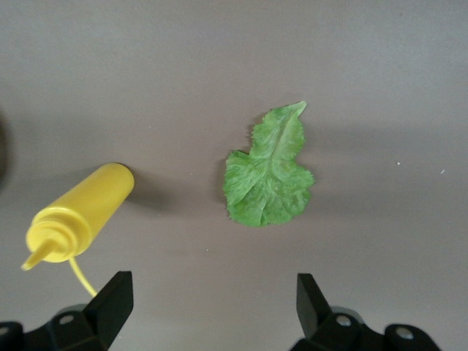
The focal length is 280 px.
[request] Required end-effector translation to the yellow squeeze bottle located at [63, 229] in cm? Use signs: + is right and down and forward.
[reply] -12.2, -1.2, +5.7
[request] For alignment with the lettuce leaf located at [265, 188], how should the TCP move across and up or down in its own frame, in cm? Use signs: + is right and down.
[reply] +5.1, -2.2
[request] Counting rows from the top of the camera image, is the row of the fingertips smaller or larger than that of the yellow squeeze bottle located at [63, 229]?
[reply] larger
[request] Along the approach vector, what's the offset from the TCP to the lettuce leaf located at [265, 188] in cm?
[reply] 20.1
